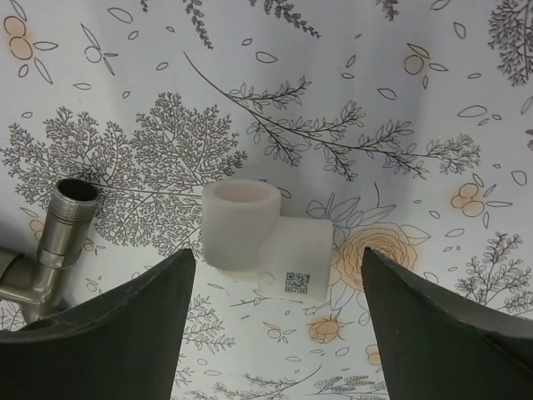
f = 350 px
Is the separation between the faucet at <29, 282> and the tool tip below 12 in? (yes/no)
yes
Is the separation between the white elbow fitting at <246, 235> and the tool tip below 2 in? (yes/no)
yes
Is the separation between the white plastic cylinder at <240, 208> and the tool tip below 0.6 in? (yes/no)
no
